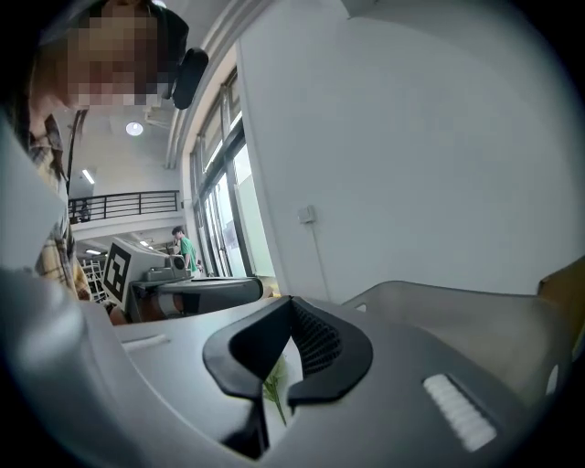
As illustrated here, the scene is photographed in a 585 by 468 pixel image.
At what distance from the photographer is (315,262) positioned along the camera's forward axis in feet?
2.40

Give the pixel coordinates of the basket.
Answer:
[466, 336]

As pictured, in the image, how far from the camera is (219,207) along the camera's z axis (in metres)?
2.32

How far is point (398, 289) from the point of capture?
0.26 m

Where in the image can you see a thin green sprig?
(275, 389)

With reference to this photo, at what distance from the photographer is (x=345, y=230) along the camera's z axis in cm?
60.3

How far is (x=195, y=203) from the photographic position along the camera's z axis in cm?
347.2

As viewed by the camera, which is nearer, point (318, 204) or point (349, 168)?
point (349, 168)

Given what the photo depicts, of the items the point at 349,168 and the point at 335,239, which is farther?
the point at 335,239

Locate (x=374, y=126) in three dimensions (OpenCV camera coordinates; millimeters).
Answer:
(333, -420, 445)

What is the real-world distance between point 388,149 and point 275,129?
0.70m

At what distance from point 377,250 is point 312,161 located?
526 mm

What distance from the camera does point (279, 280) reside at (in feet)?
3.00

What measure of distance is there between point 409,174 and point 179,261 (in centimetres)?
66.5

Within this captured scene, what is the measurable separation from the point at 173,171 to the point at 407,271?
257.90 inches

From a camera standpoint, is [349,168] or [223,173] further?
[223,173]

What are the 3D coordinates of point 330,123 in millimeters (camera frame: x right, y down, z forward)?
(180, -507, 565)

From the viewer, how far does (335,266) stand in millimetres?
655

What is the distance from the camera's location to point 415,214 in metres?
0.41
